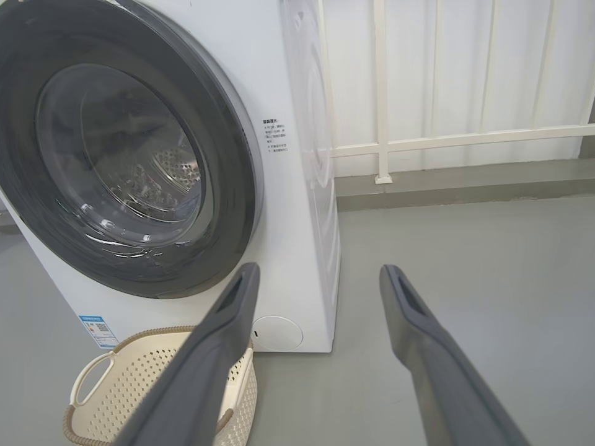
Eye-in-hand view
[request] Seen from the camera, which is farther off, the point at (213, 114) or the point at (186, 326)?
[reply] The point at (186, 326).
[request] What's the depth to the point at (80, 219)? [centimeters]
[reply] 55.2 cm.
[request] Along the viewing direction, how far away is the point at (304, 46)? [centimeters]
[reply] 47.5 cm.
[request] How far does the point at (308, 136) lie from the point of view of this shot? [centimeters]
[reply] 48.8 cm.
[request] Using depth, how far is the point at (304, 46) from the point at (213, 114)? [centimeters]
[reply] 20.5 cm.
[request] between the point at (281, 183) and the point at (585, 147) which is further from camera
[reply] The point at (585, 147).
